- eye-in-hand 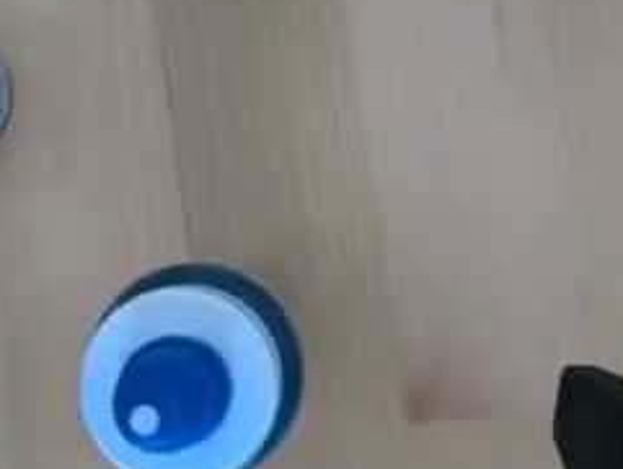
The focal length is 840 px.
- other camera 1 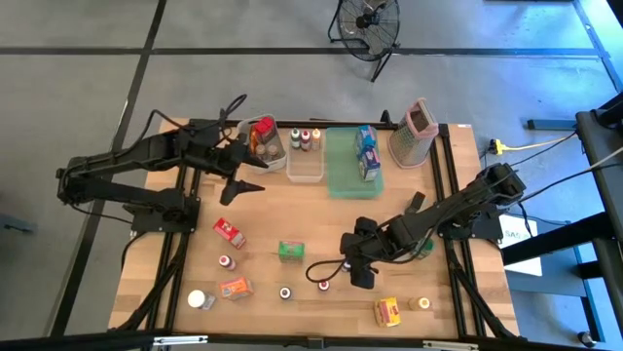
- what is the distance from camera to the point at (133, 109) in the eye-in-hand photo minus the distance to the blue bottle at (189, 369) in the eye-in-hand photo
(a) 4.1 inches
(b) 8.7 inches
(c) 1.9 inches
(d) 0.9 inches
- a
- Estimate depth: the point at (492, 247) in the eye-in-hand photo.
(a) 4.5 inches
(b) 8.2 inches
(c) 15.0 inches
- b
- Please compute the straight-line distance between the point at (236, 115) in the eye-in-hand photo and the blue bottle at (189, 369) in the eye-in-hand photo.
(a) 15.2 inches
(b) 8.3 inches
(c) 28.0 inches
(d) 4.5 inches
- d
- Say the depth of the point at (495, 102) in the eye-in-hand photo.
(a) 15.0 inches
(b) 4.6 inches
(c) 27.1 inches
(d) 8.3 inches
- d
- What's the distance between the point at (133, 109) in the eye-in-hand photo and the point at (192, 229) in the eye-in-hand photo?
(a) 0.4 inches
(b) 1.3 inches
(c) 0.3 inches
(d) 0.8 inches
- b
